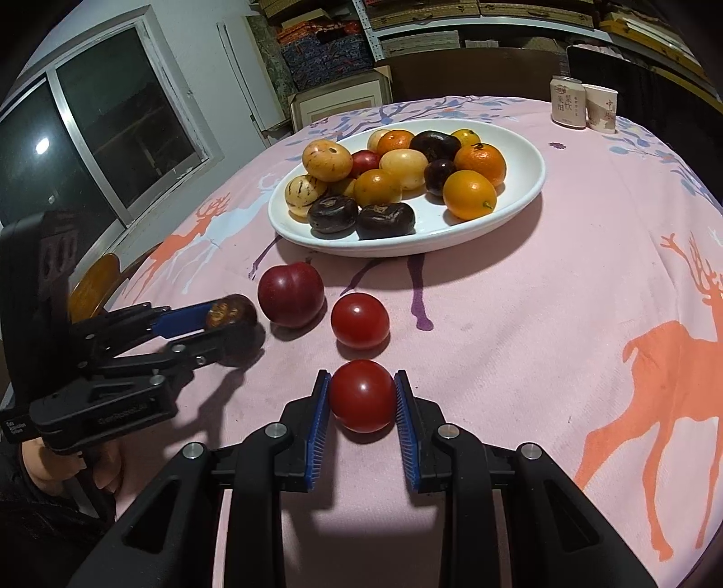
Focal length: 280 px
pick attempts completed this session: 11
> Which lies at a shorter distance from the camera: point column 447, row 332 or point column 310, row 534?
point column 310, row 534
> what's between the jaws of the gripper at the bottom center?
a small round red fruit, looks like a cherry tomato
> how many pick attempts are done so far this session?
11 pick attempts are done so far this session.
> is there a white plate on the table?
Yes, there's a white plate on the table.
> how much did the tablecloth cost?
Can't tell what the tablecloth cost from a photo.
